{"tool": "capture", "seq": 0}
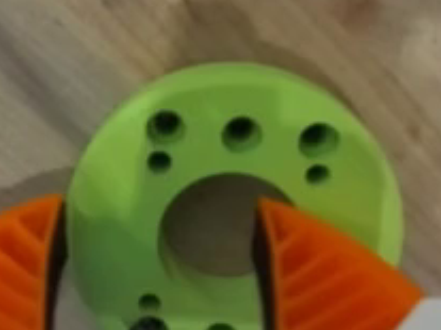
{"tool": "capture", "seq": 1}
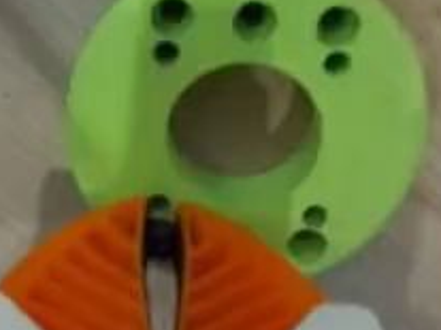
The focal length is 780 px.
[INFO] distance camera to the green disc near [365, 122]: 7.8 inches
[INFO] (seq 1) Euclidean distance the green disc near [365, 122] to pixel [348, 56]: 0.7 inches
